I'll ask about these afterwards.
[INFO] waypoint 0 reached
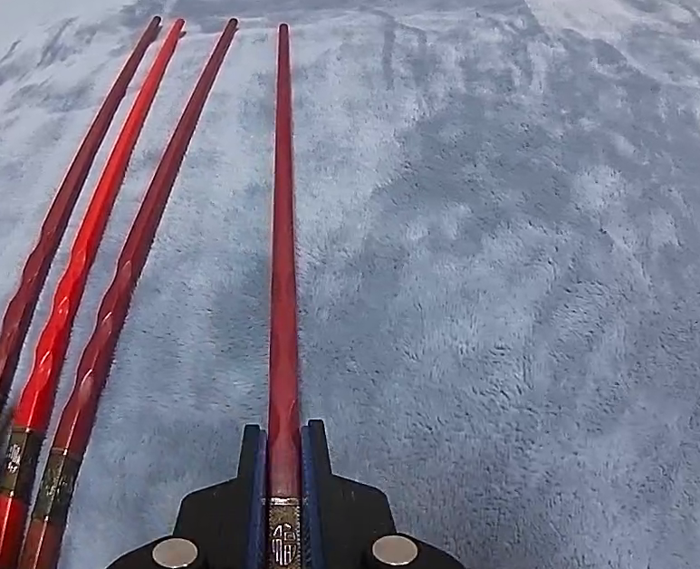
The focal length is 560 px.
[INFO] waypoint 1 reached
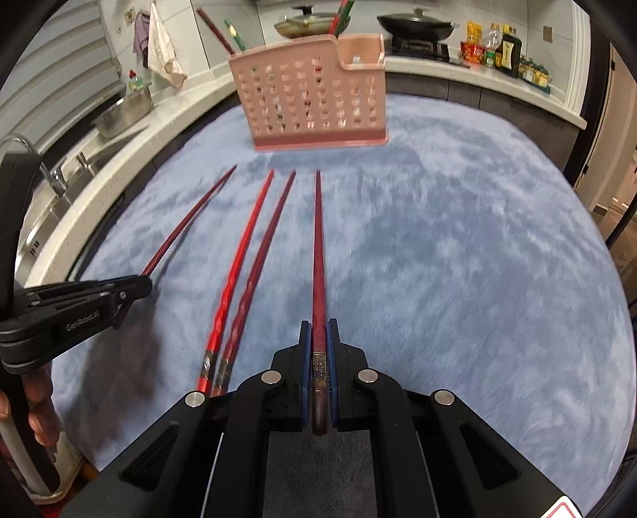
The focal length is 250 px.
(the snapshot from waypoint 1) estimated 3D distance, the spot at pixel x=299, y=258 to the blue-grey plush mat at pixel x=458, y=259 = 4.8 inches.
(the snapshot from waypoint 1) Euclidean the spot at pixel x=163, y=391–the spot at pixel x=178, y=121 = 21.7 inches.
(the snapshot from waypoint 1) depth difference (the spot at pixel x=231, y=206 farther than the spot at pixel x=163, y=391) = 4.0 inches.
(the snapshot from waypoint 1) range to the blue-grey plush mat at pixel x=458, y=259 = 6.5 inches.
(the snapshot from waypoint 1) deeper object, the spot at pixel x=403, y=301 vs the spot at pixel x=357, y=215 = The spot at pixel x=357, y=215.
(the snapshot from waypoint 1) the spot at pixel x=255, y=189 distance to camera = 9.8 inches.
